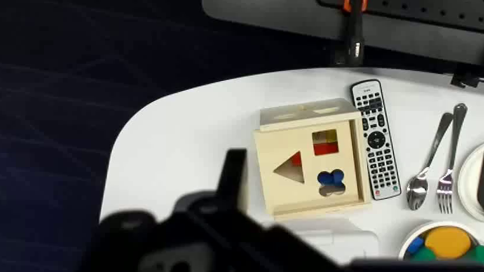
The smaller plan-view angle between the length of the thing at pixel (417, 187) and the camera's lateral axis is 65 degrees.
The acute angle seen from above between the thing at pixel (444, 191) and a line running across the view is 86 degrees.
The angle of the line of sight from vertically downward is 12 degrees.
